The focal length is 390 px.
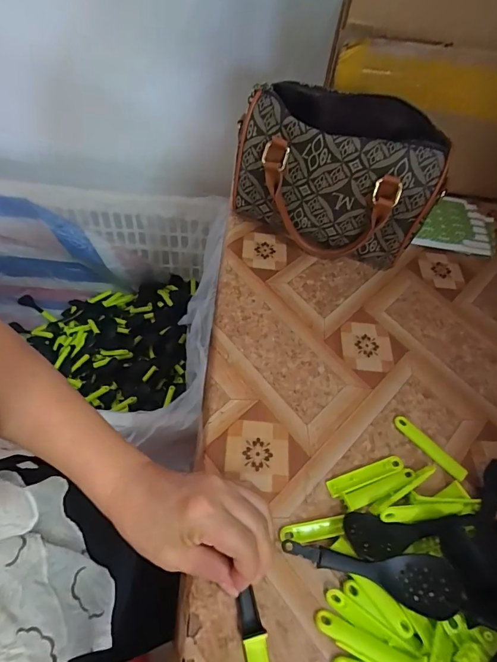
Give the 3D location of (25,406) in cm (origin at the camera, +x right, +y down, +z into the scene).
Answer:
(-17.5, 5.9, 30.7)

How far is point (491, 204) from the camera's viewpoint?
0.654m

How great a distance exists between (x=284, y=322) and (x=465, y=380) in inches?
8.30

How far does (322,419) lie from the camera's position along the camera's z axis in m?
0.388

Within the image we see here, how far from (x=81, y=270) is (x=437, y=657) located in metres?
1.250

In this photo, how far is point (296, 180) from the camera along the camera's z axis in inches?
18.14

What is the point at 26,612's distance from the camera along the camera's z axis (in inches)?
11.94

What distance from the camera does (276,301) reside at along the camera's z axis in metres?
0.469

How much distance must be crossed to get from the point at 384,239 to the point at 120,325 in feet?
2.947

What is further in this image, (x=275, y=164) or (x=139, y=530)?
(x=275, y=164)

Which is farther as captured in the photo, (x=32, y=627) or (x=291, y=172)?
(x=291, y=172)

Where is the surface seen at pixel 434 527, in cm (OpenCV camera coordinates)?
(15.5, 16.4, 32.6)

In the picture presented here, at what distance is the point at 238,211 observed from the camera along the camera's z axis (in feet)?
1.743

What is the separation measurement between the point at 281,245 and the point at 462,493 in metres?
0.348

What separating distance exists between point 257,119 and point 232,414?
1.078 feet

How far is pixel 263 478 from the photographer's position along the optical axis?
0.347m

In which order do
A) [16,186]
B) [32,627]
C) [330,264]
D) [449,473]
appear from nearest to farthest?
1. [32,627]
2. [449,473]
3. [330,264]
4. [16,186]

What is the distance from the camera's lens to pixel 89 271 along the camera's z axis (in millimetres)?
1244

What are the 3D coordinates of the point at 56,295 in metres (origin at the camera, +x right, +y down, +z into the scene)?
(-0.650, -0.119, 1.321)

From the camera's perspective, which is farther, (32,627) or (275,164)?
(275,164)

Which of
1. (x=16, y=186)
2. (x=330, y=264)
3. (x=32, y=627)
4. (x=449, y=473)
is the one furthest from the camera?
(x=16, y=186)

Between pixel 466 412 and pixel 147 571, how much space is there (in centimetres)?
40.6

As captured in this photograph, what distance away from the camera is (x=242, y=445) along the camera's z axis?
0.362 meters
